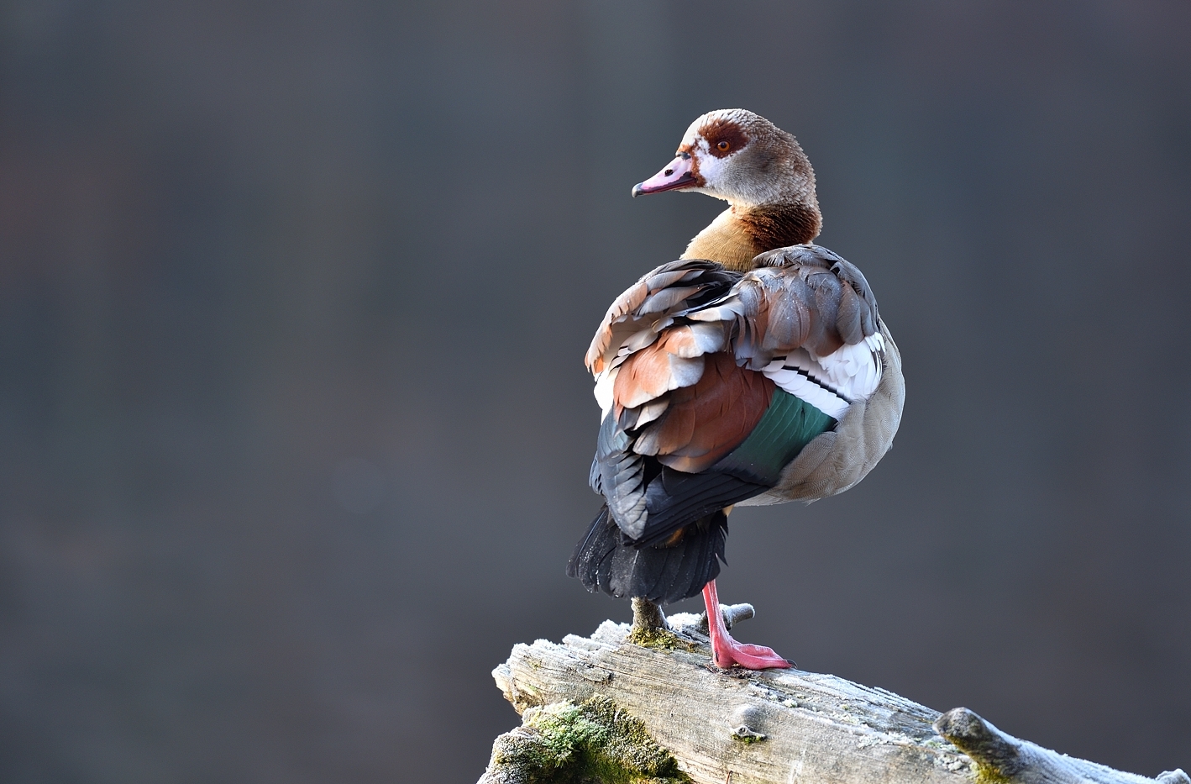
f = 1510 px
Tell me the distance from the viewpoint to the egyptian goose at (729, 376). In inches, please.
roughly 42.2 inches

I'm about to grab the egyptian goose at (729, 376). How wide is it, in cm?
roughly 23.0 centimeters

